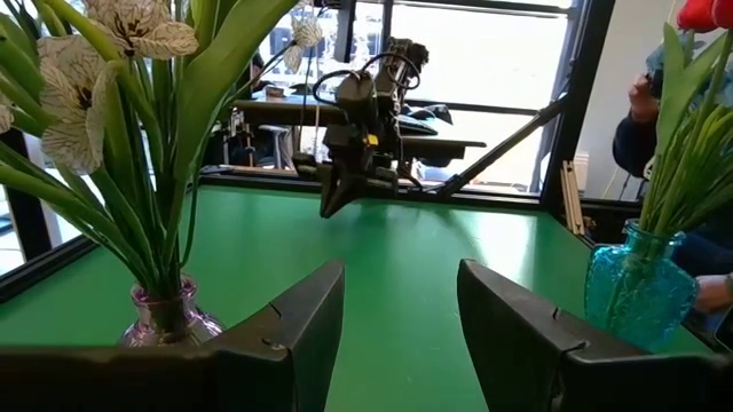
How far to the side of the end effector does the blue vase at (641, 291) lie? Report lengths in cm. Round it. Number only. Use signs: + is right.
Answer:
24
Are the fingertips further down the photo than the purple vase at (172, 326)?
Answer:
no
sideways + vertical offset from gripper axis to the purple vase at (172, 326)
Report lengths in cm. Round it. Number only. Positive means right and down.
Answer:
[-11, 6]
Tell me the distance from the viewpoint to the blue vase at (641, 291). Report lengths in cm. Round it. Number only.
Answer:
34
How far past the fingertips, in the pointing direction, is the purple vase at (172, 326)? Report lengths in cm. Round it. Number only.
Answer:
5
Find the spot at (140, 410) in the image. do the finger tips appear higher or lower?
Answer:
higher
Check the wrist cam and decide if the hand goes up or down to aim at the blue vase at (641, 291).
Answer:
down
